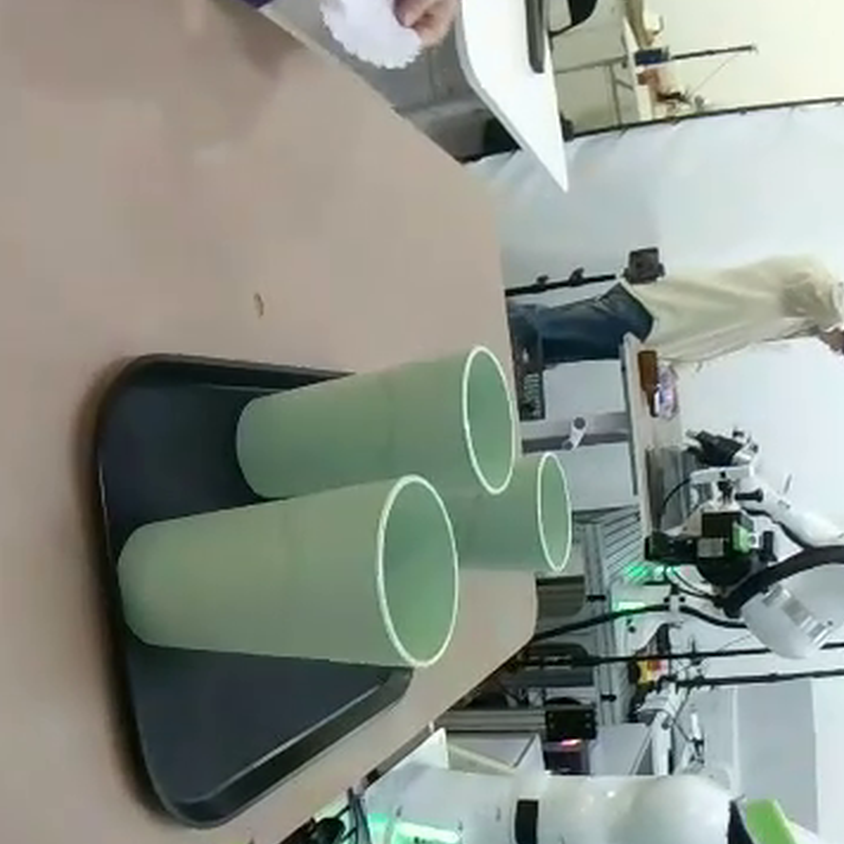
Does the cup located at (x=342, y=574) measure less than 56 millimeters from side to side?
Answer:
No
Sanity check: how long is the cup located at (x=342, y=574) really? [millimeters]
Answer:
168 millimeters
